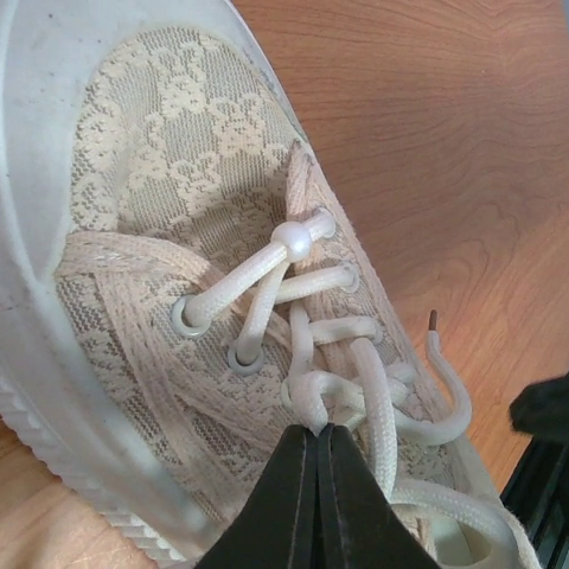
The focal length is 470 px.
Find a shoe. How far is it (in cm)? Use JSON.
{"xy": [151, 313], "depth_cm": 9.1}
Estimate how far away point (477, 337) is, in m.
0.283
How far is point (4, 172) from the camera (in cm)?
7.8
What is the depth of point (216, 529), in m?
0.097
